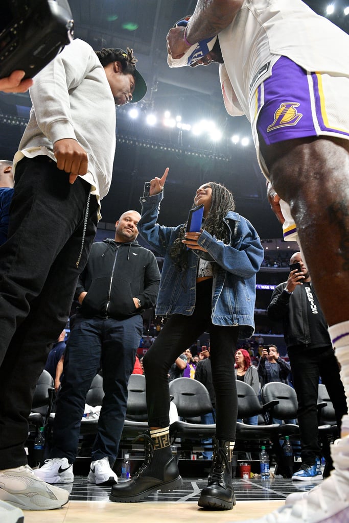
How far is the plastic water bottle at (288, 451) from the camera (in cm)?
391.0
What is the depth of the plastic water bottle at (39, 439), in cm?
352.7
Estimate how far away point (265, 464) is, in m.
3.955
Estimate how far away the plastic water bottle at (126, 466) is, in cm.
326.0
